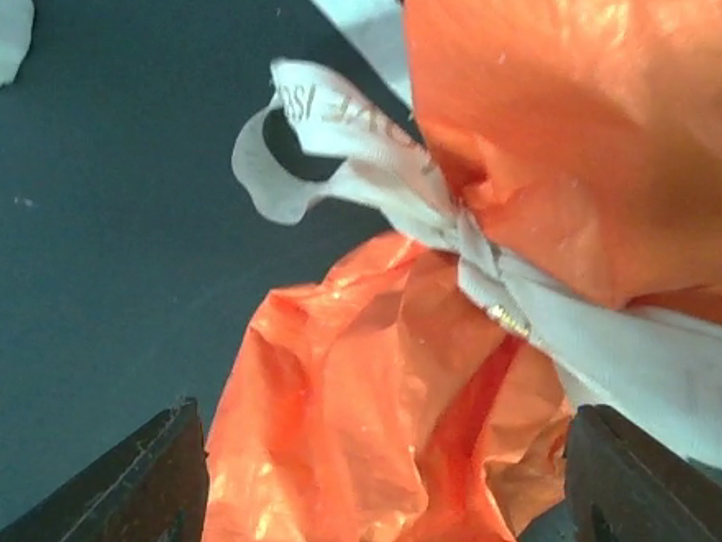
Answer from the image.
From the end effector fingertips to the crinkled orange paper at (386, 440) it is 2.0 inches.
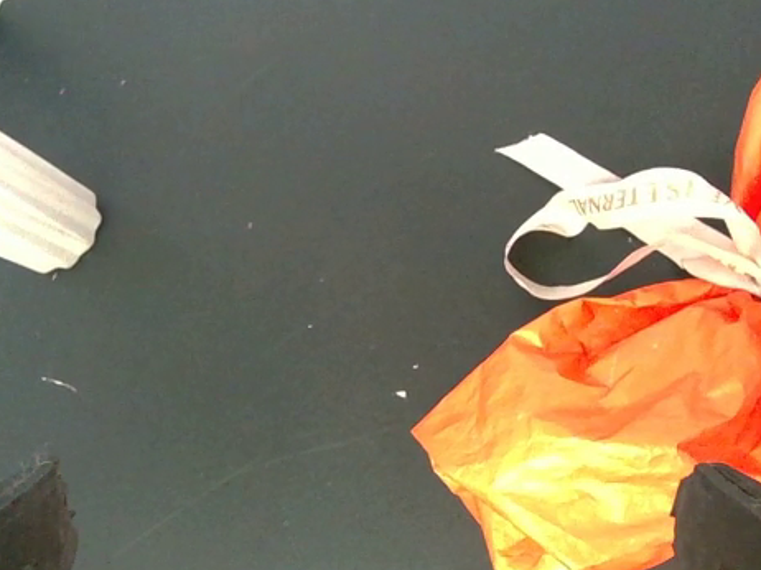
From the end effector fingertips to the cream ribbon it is 9.1 inches.
